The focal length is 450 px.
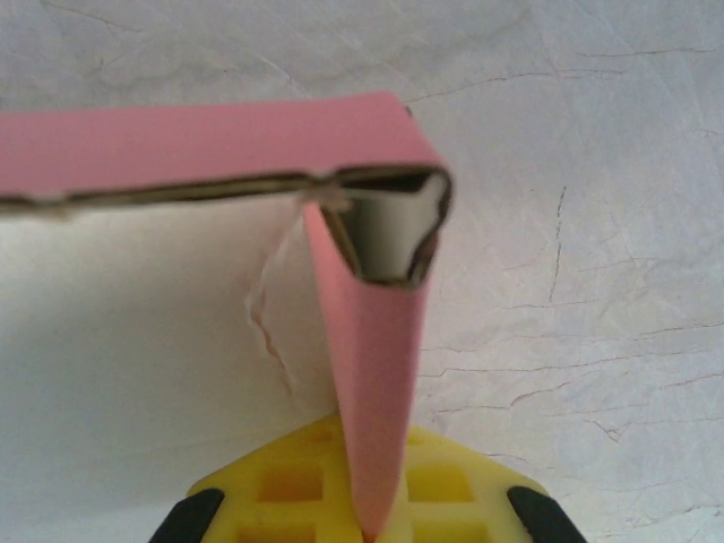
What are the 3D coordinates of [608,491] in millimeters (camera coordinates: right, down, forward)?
(114, 99, 200)

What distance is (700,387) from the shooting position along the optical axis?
0.673ft

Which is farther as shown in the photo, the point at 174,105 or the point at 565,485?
the point at 565,485

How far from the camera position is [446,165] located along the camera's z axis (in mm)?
163

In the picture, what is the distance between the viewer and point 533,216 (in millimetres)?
176

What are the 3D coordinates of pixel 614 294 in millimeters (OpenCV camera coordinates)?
(110, 9, 189)

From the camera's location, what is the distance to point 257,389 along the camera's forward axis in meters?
0.160

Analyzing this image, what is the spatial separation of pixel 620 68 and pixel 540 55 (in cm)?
3.7

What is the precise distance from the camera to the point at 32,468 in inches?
5.78

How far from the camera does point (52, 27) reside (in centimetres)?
13.3

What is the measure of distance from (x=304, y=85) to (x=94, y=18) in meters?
0.066

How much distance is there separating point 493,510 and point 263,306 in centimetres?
11.3

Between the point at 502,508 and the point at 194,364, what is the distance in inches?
4.82

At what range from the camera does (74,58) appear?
5.33 inches

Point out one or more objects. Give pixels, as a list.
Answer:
- paper box (362, 373)

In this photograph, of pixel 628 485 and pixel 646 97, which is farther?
pixel 628 485

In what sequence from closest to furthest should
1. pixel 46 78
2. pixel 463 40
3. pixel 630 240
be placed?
pixel 46 78, pixel 463 40, pixel 630 240

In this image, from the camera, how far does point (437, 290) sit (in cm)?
17.1
